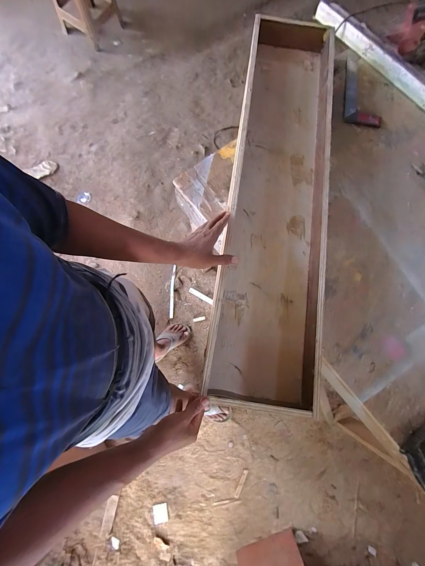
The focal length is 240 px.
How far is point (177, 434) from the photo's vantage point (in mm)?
453

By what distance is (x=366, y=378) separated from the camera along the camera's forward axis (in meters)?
0.623

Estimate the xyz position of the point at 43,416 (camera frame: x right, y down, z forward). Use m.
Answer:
(-0.165, 0.130, 0.238)

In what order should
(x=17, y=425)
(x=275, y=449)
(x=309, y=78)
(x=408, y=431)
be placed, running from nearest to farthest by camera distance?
(x=17, y=425), (x=408, y=431), (x=309, y=78), (x=275, y=449)

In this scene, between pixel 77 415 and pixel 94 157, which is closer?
pixel 77 415

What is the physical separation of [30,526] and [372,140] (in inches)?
46.59

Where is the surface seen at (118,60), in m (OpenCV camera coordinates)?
(-0.666, -1.583, 1.728)

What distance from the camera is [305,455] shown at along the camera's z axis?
1189 mm

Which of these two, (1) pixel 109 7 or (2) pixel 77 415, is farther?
(1) pixel 109 7

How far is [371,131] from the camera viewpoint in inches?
31.20

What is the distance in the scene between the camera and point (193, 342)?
1.344 metres

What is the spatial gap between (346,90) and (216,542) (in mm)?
1905

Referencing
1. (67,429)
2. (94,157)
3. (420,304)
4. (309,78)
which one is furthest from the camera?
(94,157)

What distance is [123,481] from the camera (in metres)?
0.387

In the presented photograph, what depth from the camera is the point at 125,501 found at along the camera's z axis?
3.747 feet

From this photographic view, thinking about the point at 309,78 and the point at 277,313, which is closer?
the point at 277,313

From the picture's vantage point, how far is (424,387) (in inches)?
24.17

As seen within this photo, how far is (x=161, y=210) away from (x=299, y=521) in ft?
5.929

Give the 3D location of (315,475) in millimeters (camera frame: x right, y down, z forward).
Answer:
(495, 926, 1167)

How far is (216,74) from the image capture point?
1696mm

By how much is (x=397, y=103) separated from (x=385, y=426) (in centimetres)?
101.2

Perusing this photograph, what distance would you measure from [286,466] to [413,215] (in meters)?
1.207

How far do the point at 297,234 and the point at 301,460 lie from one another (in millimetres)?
1134
